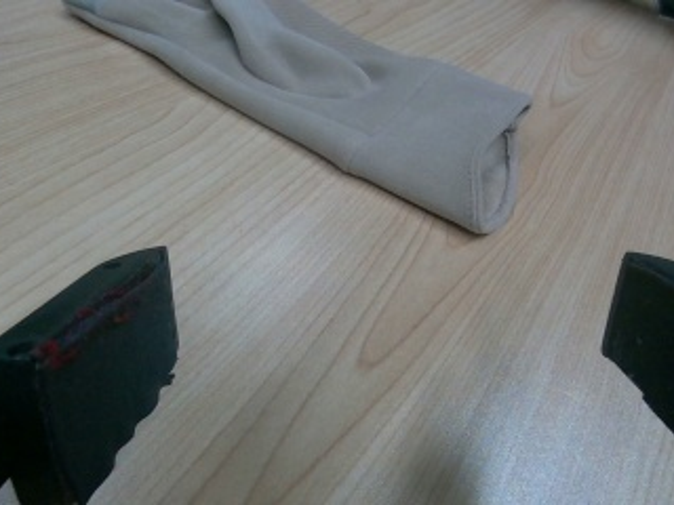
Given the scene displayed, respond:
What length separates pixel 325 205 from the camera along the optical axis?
0.170m

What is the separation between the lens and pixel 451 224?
6.76 inches

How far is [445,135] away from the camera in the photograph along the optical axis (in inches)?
7.74

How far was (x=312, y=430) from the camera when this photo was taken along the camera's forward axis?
11.7cm

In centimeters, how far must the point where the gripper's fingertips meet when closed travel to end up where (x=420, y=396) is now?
3.6

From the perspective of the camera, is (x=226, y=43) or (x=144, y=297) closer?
(x=144, y=297)

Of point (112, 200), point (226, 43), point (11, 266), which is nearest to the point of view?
point (11, 266)

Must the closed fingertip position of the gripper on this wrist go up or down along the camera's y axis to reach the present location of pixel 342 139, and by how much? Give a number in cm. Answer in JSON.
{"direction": "up", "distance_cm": 5.4}

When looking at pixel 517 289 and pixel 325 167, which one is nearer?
pixel 517 289

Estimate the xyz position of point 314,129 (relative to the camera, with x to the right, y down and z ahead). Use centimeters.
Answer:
(-0.9, -5.2, 19.3)

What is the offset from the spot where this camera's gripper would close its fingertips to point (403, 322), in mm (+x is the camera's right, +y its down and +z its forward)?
(8, 14, 27)

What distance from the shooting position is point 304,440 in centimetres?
11.5

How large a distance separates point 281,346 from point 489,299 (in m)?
0.070

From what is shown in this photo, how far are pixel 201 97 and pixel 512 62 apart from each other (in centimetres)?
17.9

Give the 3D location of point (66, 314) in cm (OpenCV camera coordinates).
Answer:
(-3.7, 0.8, 6.3)

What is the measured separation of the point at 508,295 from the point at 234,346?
0.296 feet

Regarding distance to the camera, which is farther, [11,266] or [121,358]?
[11,266]

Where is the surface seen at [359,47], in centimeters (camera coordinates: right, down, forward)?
(1.2, -10.9, 24.1)

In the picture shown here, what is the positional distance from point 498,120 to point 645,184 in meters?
0.074

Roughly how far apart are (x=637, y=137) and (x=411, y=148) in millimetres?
127

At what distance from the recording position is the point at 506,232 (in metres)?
0.172

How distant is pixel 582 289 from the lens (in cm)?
15.8

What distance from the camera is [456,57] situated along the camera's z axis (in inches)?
10.22

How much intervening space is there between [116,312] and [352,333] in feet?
0.258

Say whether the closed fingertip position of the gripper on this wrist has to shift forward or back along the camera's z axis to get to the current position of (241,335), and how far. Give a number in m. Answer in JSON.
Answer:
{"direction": "forward", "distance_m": 0.019}

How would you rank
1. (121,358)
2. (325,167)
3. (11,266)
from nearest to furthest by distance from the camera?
1. (121,358)
2. (11,266)
3. (325,167)

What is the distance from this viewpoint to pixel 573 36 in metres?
0.299
